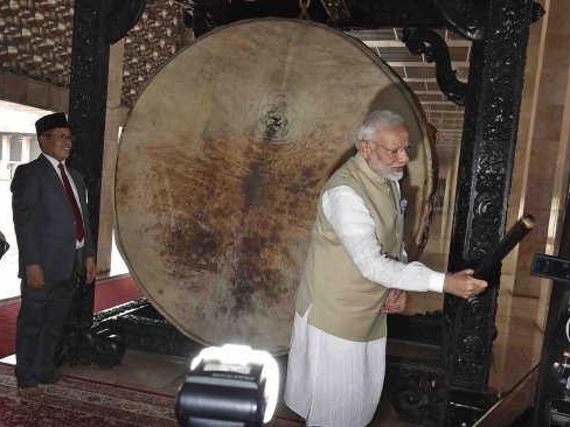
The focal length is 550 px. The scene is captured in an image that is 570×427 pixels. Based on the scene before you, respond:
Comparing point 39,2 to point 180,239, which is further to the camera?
point 39,2

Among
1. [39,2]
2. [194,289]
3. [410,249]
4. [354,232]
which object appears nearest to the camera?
[354,232]

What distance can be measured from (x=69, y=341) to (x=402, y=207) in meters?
2.18

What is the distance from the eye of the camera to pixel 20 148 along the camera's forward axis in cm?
1297

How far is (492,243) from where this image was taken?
99.1 inches

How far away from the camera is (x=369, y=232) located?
160 cm

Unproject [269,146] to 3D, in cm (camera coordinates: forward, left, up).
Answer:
(273, 8, 33)

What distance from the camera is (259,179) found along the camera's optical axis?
2.75 m

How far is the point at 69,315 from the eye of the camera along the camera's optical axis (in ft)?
10.2

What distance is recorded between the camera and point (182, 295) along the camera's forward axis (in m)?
2.86

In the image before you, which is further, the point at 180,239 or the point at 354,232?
the point at 180,239

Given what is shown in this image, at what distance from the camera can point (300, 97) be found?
2.65 metres

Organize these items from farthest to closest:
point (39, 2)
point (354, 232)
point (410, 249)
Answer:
1. point (39, 2)
2. point (410, 249)
3. point (354, 232)

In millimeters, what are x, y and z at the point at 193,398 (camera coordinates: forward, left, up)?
(582, 97, -196)

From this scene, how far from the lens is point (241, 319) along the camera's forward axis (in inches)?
110

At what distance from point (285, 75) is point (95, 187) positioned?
126 cm

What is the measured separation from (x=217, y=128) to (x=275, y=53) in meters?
0.47

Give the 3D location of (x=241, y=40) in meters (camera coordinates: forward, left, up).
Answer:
(2.71, 0.22, 0.85)

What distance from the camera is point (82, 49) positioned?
302cm

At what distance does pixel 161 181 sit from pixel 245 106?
589 millimetres

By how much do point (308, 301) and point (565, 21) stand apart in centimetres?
519

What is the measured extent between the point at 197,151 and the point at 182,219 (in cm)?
37

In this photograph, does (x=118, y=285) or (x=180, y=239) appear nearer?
(x=180, y=239)
